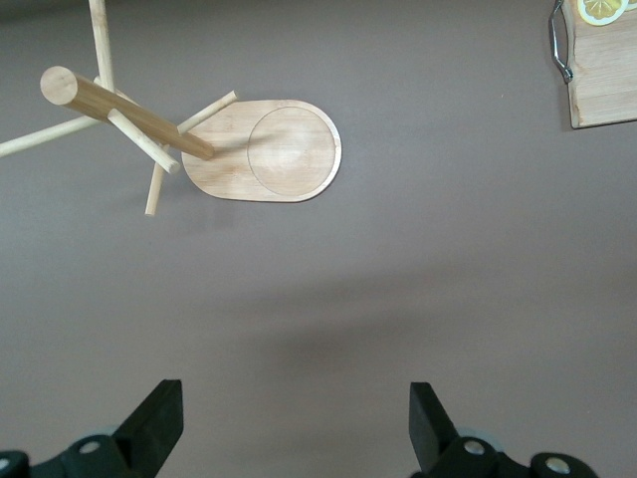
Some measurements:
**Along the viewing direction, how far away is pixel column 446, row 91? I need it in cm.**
It's roughly 51.4 cm from the lens.

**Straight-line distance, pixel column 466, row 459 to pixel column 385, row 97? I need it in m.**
approx 0.492 m

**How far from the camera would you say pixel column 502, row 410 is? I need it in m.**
That's 0.549 m.

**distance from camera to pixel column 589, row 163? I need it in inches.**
Estimated at 20.3 in.

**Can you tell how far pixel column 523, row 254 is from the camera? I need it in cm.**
52.9 cm.

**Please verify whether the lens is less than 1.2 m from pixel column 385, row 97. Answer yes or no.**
Yes.

